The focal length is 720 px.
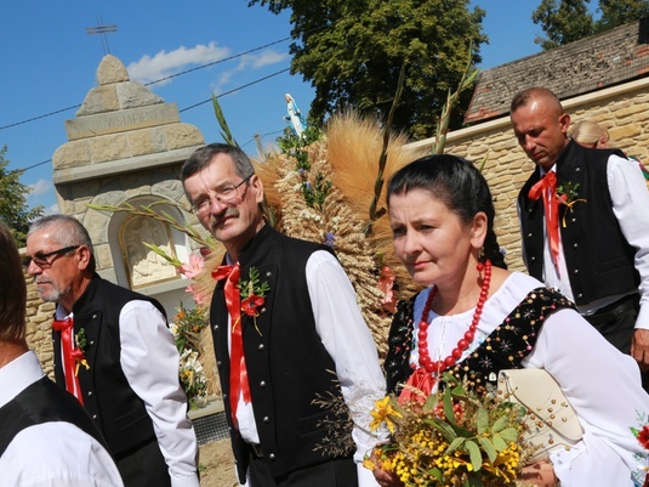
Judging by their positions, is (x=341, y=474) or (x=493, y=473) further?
(x=341, y=474)

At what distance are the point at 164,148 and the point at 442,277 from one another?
10303mm

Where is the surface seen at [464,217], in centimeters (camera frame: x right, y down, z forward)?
(41, -8, 215)

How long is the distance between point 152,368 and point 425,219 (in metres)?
1.81

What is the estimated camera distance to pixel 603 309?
364cm

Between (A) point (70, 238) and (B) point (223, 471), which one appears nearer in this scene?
(A) point (70, 238)

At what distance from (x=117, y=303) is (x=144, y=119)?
9.01m

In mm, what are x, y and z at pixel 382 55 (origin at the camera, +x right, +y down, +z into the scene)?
(2031, -6565, 25290)

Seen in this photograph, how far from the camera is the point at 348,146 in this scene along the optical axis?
371 cm

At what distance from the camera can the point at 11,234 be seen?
1662 mm

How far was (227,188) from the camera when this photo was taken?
3.00 metres

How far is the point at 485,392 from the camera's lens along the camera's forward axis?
6.09ft

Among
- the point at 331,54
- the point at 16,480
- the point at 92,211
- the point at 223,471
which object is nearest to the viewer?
the point at 16,480

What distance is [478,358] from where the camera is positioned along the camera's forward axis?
201 centimetres

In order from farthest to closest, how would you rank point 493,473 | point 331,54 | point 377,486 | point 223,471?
point 331,54 > point 223,471 > point 377,486 > point 493,473

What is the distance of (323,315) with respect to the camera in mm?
2752

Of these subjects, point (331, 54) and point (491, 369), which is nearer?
point (491, 369)

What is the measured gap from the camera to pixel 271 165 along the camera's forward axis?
3.78 m

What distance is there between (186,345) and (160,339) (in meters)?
1.93

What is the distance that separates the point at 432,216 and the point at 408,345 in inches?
16.6

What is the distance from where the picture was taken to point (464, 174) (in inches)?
85.2

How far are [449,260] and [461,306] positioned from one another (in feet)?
0.53

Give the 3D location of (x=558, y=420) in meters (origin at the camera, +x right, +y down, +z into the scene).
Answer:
(0.62, 0.47, 1.90)
